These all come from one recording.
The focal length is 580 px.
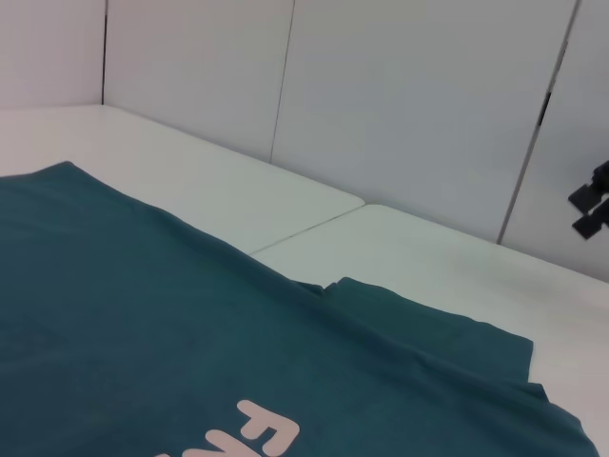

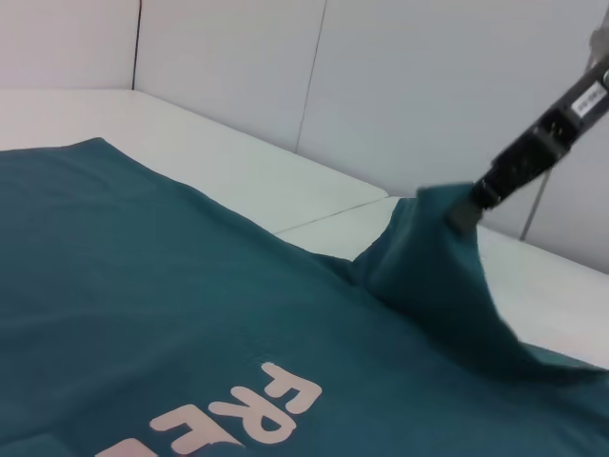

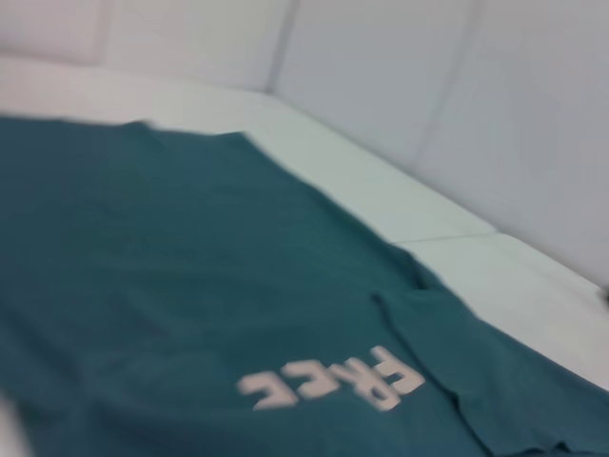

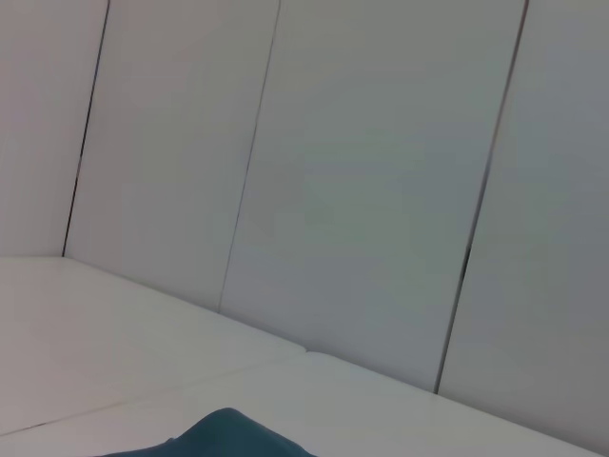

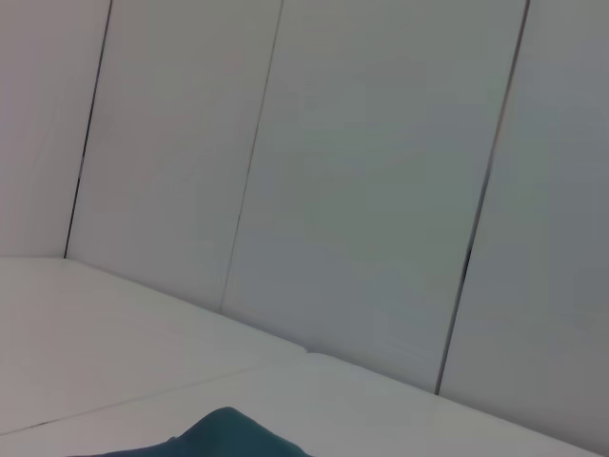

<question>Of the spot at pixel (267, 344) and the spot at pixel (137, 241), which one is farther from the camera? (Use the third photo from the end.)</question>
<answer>the spot at pixel (137, 241)</answer>
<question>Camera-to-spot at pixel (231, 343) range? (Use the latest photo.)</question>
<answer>about 82.5 cm</answer>
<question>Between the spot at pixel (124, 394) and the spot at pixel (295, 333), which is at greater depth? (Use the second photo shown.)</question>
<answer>the spot at pixel (295, 333)</answer>
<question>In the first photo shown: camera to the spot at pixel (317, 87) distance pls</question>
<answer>about 87.6 cm</answer>
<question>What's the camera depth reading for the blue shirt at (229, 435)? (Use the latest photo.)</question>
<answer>about 38.4 cm</answer>
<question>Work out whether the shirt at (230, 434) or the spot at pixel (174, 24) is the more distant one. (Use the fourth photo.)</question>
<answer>the spot at pixel (174, 24)</answer>
